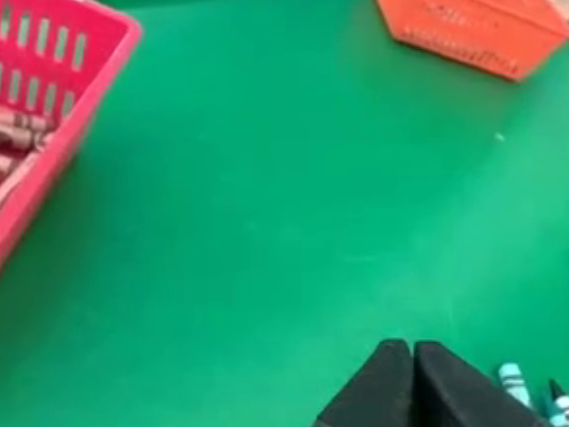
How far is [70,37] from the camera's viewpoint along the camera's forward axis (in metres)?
0.265

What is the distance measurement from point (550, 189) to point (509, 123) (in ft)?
0.243

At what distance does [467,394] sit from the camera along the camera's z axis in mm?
80

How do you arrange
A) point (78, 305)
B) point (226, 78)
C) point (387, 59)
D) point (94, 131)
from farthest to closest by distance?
point (387, 59)
point (226, 78)
point (94, 131)
point (78, 305)

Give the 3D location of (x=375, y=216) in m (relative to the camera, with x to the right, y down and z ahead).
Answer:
(0.048, 0.002, 0.327)

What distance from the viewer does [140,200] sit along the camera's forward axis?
277 millimetres

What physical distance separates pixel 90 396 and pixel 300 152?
0.182 metres

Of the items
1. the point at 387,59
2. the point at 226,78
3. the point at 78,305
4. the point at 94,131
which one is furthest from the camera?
the point at 387,59

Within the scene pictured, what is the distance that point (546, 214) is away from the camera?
0.394 m

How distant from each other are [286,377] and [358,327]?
0.150 feet

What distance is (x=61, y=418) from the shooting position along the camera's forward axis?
19.6 cm

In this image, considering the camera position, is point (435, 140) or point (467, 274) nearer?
point (467, 274)

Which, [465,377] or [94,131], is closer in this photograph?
[465,377]

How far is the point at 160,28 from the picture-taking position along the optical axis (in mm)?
387

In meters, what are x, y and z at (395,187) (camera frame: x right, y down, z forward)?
(0.063, -0.015, 0.354)

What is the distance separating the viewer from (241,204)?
0.297m

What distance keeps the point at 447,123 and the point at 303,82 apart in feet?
0.354

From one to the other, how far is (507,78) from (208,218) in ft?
1.174

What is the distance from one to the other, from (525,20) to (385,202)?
0.784ft

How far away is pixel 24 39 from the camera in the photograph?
0.273 m

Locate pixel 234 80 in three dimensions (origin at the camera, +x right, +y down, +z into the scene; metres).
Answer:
(-0.028, -0.076, 0.373)

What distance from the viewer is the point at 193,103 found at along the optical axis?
0.342 metres

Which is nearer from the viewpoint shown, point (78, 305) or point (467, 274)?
point (78, 305)
